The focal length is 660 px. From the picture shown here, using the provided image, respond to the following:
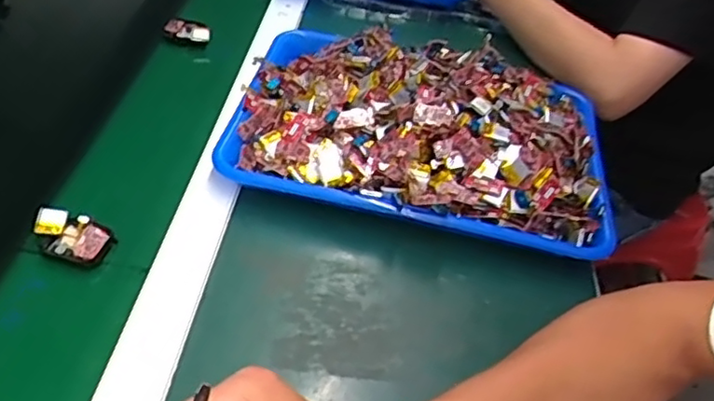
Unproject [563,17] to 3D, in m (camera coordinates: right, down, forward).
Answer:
(0.232, -0.206, 0.739)

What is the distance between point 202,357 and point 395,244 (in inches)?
7.42

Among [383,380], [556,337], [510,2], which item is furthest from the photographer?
[510,2]

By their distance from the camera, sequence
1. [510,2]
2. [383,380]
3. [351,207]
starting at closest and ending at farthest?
[383,380] → [351,207] → [510,2]

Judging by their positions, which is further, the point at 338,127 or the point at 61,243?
the point at 338,127

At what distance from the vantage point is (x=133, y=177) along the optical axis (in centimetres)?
68.9

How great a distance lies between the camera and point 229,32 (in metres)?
0.722

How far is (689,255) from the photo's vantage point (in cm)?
106.7

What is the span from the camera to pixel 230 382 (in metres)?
0.313

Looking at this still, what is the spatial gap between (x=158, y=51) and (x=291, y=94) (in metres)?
0.196

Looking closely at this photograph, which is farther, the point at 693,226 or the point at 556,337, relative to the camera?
the point at 693,226

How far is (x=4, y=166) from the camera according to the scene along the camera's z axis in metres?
1.534

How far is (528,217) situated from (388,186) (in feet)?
0.373

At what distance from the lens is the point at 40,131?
5.284ft

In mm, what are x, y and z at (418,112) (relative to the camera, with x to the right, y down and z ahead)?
(49, -71, 529)

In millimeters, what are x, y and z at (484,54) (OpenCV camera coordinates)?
(119, -136, 615)

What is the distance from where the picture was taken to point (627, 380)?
1.313 feet

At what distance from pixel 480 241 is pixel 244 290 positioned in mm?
192

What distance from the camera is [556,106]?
601mm

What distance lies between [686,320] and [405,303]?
18.7 centimetres

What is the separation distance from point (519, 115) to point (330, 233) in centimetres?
19.1

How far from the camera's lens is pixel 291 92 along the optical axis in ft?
1.940

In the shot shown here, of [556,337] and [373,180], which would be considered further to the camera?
[373,180]
